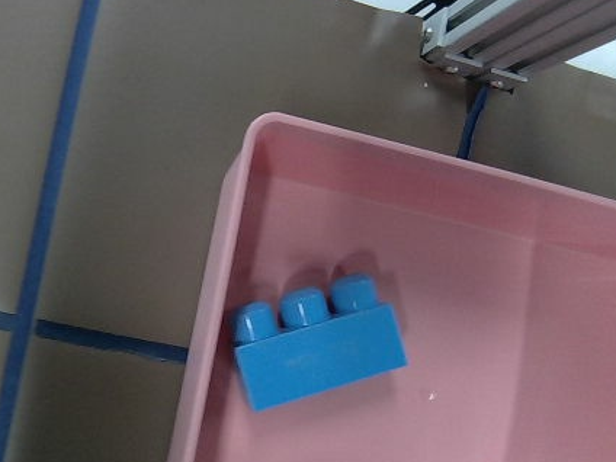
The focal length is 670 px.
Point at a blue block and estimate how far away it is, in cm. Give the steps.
Position in the image: (321, 352)
Edge pixels: (237, 362), (394, 315)
Span in the image = sqrt((394 - 237)^2 + (362 - 315)^2) = 164 px
Physical span ≈ 9.4 cm
Distance = focal length * physical span / span in the image = 670 * 9.4 / 164 = 38.4 cm
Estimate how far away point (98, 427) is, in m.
0.391
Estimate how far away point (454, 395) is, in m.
0.427
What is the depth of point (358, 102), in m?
0.424
